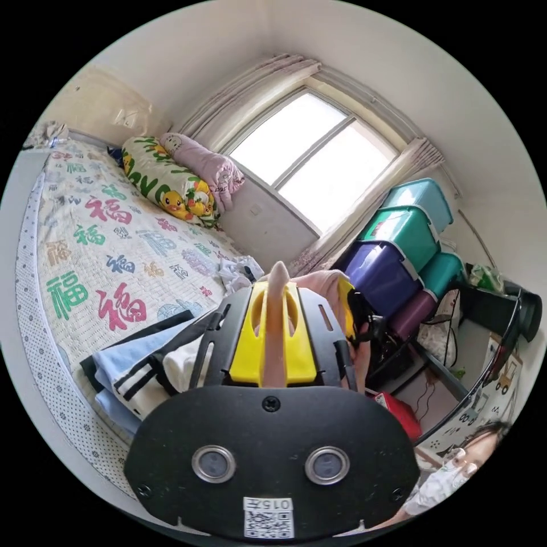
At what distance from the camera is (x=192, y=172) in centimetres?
92.7

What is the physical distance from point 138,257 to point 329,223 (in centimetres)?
172.2

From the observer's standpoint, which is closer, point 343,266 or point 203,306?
point 203,306

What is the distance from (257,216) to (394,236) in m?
1.20

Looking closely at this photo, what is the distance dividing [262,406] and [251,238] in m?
1.59

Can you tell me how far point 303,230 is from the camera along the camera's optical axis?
1.50 m

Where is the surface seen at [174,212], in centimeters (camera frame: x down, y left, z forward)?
(-44.7, 66.9, 89.1)

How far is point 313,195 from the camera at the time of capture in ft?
5.33

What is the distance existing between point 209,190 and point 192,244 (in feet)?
1.71

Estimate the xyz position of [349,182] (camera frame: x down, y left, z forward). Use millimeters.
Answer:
(-1110, -857, 1528)

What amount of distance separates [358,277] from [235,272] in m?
0.75

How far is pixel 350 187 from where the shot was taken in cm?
154.0

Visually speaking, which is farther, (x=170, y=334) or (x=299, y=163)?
(x=299, y=163)

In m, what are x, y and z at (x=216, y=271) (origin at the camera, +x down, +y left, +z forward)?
(-0.042, 0.308, 0.808)

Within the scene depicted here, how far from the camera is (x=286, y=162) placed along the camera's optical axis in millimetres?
1590

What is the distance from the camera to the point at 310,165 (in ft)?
5.08

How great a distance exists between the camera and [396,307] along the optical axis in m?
0.90

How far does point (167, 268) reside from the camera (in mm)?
525

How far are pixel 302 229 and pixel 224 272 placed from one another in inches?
38.34

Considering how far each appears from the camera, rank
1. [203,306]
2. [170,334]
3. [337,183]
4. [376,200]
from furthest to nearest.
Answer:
[337,183] → [376,200] → [203,306] → [170,334]

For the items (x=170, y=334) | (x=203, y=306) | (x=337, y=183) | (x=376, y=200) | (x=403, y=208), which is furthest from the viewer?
(x=337, y=183)

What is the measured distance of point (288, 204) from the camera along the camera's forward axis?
57.42 inches

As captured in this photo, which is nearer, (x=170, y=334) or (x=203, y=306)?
(x=170, y=334)
